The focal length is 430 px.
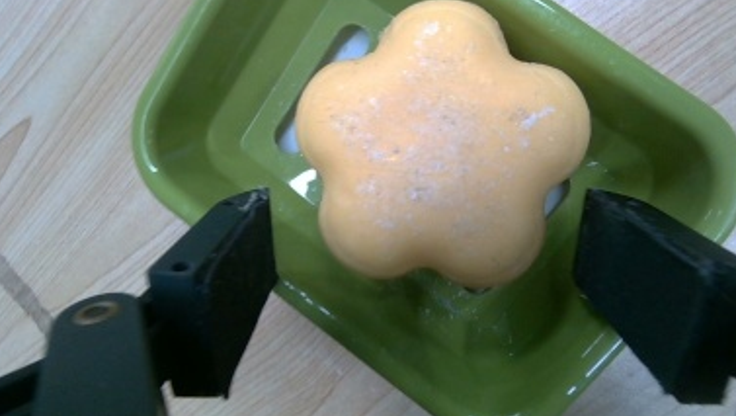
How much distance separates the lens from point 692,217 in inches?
3.55

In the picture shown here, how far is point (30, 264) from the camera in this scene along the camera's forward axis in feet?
0.55

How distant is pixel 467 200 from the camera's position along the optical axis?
0.08 m

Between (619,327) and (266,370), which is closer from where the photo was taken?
(619,327)

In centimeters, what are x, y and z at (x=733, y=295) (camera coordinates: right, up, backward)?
(5.3, -1.3, -5.9)

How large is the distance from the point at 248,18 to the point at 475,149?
0.07 m

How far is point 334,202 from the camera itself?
0.08 meters

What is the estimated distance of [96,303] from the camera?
65 millimetres

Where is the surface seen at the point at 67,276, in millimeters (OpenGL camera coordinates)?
(-114, -26, -163)

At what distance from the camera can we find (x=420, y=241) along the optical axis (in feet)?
0.26

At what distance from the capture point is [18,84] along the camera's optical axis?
0.16m

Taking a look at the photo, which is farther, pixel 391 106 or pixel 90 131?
pixel 90 131

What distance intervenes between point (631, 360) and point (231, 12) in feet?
0.48

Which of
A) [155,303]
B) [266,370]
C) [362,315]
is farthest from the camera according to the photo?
[266,370]

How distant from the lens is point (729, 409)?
0.12 metres

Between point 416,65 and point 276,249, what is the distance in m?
0.05

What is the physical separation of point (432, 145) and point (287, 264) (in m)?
0.05

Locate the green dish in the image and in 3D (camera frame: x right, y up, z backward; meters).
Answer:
(653, 122), at (0.063, 0.019, -0.091)
